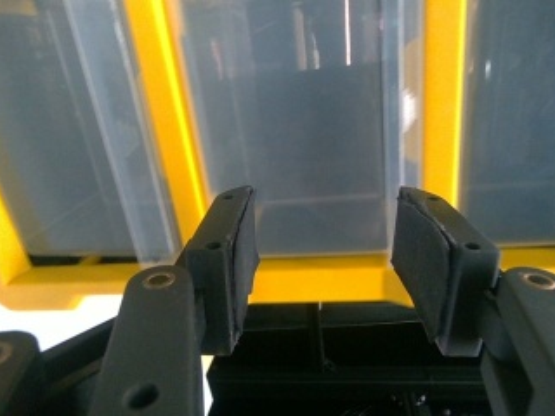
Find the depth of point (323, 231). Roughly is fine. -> 15 cm.
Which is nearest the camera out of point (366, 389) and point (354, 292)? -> Point (354, 292).
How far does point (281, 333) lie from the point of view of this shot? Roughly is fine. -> 125 cm.
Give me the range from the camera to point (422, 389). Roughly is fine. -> 113 cm.
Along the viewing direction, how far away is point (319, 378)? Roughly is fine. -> 120 cm.
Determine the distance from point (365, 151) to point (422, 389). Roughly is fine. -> 123 cm.
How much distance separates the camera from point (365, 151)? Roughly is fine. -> 14 cm.
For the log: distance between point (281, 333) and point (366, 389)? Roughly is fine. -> 32 cm.
